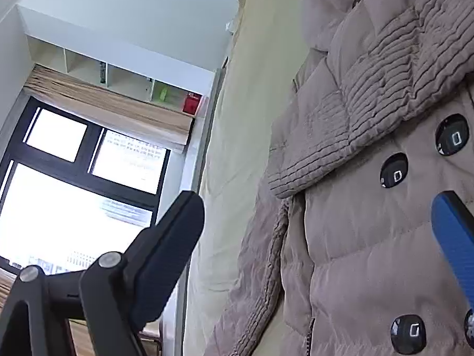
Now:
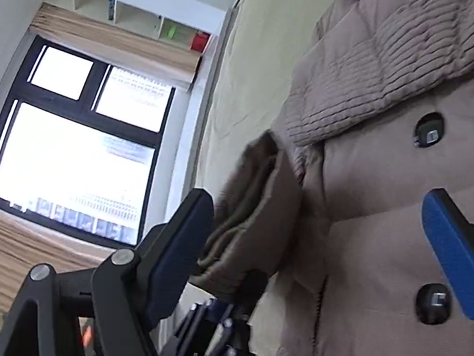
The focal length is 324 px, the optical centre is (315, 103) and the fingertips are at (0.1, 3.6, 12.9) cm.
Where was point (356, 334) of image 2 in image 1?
out of view
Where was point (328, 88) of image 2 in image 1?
[302, 140]
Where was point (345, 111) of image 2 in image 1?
[317, 161]
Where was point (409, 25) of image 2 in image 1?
[368, 73]
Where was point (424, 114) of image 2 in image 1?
[389, 156]
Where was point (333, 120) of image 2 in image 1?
[308, 170]
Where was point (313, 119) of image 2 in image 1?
[290, 172]
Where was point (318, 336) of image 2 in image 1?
out of view
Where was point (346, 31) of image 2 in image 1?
[316, 85]
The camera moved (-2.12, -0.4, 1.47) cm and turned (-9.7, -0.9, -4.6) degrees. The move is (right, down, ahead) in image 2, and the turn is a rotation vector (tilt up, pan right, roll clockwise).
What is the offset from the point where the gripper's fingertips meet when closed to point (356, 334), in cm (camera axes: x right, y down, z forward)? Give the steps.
In image 1: out of view, so can't triangulate
Depth ≈ 19.0 cm
Right of the camera ≈ 3.0 cm
Down from the camera ≈ 16.7 cm
From the fingertips = (right, down, depth) - fingertips = (3.0, 16.7, 19.0) - (0.1, 3.6, 12.9) = (2.9, 13.1, 6.1) cm
Would the fingertips close on that exact spot? no
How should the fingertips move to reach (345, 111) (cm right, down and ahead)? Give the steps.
In image 1: (317, 161)
Lens distortion: small
With the camera's turn undone = (317, 161) rotated by (9.7, 0.9, 4.6) degrees = (320, 106)
Parallax in x = 320 - 345 = -25 px
Pixels from centre = 320 - 315 = 5 px
Depth = (focal length · move right - pixels from centre · move ahead) / parallax = (324 · (-2.12) - 5 · 1.47) / (-25) = (-686.88 - 7.35) / (-25) = -694.23 / (-25) = 27.8 cm
Right of the camera = (x - centre x) · depth / focal length = (345 - 315) · 27.8 / 324 = 2.6 cm
Down from the camera = (y - centre y) · depth / focal length = (111 - 103) · 27.8 / 324 = 0.7 cm
From the fingertips = (right, down, depth) - fingertips = (2.6, 0.7, 27.8) - (0.1, 3.6, 12.9) = (2.5, -2.9, 14.9) cm
Would the fingertips close on that exact spot? no
